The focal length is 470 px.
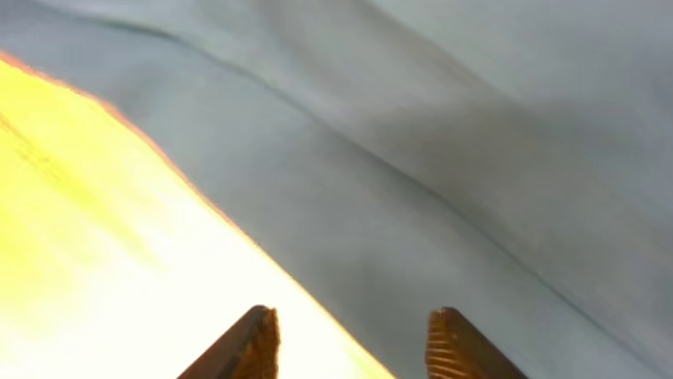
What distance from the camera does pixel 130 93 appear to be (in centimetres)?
20.7

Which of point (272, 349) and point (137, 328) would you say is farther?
point (137, 328)

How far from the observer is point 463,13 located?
17.9cm

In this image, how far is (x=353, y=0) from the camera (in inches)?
7.38

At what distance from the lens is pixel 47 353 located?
0.216 meters

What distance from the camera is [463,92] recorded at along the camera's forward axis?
0.589 ft

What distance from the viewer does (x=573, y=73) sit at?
0.563 ft

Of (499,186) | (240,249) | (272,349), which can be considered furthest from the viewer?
(240,249)

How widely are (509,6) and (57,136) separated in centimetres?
20.5

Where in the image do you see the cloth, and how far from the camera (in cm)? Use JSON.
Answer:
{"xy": [470, 93], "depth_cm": 17.9}

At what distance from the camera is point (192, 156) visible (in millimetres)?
202

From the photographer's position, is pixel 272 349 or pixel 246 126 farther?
pixel 246 126

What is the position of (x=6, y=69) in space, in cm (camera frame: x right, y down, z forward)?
(-15.6, -5.7, 22.0)

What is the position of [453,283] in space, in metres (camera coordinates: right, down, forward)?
(0.046, 0.036, 0.181)

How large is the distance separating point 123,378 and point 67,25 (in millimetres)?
161

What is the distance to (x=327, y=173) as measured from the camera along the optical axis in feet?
0.625

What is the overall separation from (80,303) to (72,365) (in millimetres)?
27

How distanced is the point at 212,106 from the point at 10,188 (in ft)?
0.347
